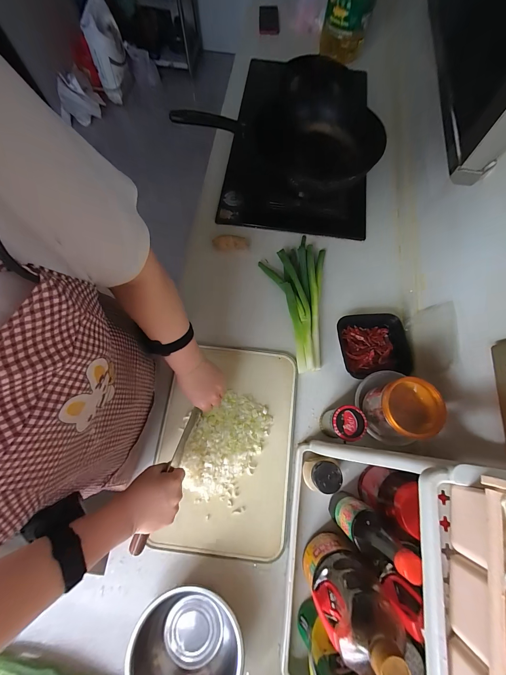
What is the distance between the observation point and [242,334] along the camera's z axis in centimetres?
68.6

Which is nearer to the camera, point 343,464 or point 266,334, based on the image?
point 343,464

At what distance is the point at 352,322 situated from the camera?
2.160 ft

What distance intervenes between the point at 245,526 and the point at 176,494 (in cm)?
19.3

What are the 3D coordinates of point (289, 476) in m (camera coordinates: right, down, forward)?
(0.077, 0.290, 0.562)

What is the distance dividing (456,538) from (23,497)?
1.387 ft

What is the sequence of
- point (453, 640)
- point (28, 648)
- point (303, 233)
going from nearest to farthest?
1. point (453, 640)
2. point (28, 648)
3. point (303, 233)

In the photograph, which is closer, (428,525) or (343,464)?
(428,525)

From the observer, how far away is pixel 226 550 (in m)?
0.518

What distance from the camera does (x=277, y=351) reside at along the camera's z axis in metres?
0.654

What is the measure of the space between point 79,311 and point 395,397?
1.621ft

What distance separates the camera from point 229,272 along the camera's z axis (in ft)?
2.385

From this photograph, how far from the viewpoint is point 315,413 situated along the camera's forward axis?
1.999 ft

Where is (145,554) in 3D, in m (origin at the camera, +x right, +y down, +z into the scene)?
(-0.207, 0.417, 0.519)

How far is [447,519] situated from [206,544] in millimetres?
422

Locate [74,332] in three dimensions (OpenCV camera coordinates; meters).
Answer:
(-0.151, -0.004, 0.228)

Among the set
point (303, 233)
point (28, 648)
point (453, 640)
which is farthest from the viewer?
point (303, 233)

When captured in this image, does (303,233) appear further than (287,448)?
Yes

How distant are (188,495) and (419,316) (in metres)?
0.635

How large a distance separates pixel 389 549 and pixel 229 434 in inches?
12.58

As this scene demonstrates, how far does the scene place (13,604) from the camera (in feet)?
0.970

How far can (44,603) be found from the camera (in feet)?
1.017

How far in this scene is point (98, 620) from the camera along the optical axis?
1.603 ft
